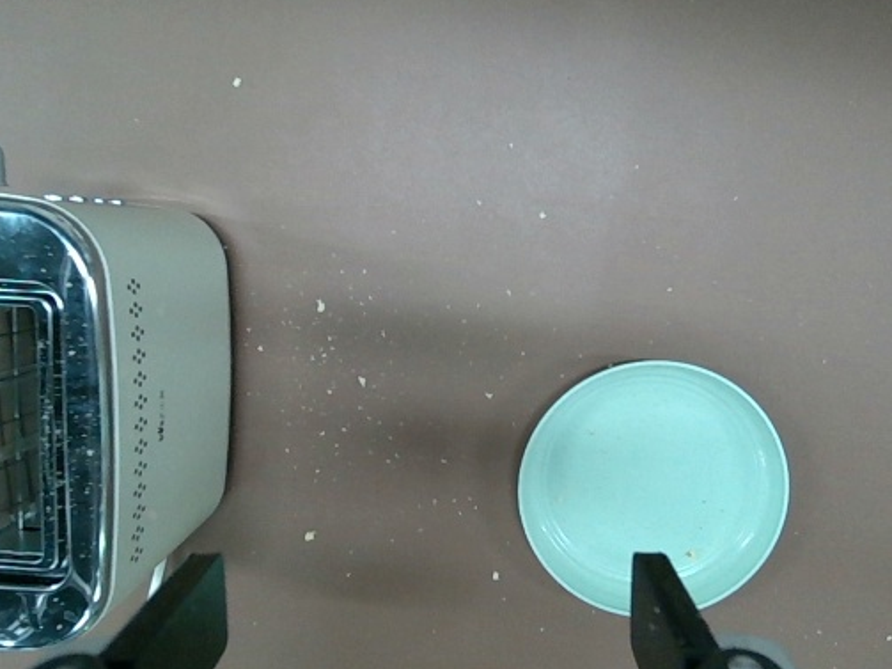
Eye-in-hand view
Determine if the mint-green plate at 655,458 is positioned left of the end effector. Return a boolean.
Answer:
false
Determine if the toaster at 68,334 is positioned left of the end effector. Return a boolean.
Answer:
true
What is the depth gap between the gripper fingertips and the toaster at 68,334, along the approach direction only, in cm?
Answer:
18.5
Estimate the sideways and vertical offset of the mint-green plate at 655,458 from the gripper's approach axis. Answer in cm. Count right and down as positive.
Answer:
14.7, 8.3
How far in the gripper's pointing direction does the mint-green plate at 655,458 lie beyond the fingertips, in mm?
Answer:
351
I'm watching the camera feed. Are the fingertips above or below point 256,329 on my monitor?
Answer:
below
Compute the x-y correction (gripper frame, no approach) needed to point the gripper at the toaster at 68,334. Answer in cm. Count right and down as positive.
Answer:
-19.6, -3.2
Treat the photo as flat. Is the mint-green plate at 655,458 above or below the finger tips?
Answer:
above
